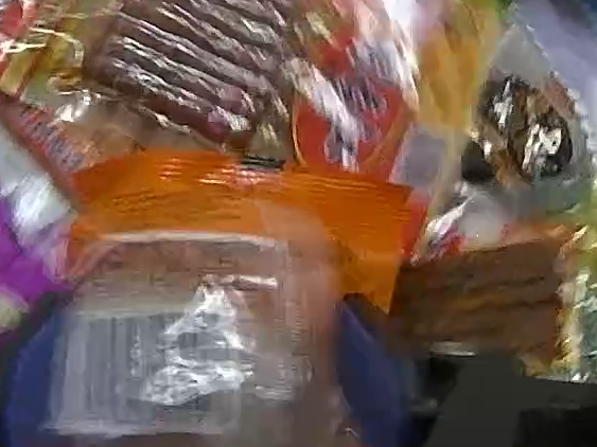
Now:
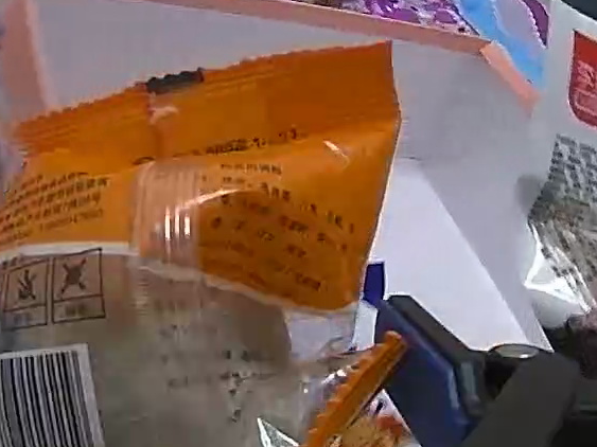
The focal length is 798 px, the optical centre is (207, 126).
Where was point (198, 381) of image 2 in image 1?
moved
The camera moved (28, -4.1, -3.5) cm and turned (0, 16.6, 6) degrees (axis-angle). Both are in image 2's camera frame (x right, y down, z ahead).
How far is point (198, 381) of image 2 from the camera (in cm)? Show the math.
Match in image 1: it moved, so can't triangulate
Depth ≈ 11.7 cm
